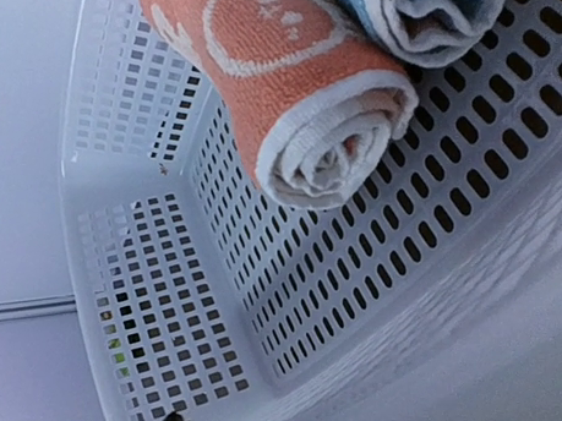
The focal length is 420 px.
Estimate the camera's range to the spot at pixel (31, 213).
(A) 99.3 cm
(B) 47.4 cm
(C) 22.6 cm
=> B
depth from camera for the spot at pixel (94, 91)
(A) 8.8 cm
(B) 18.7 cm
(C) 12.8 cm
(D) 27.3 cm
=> D
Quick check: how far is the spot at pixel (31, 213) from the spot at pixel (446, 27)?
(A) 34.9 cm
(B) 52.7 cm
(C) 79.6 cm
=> B
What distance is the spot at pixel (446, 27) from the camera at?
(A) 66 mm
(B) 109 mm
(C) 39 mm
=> B
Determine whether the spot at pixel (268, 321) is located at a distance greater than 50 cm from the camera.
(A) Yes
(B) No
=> B
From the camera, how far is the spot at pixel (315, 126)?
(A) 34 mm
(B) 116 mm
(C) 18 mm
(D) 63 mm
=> B
